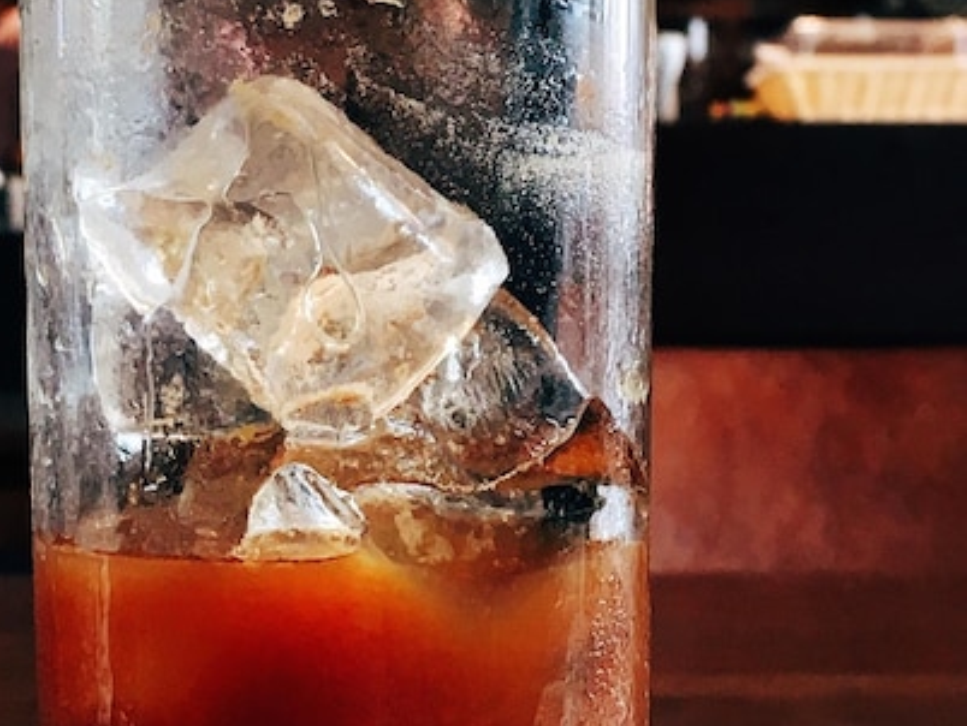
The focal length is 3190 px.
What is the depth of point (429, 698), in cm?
31.2
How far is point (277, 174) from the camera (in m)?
0.32
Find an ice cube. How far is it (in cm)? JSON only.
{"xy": [297, 256], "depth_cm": 32.0}
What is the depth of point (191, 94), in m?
0.31
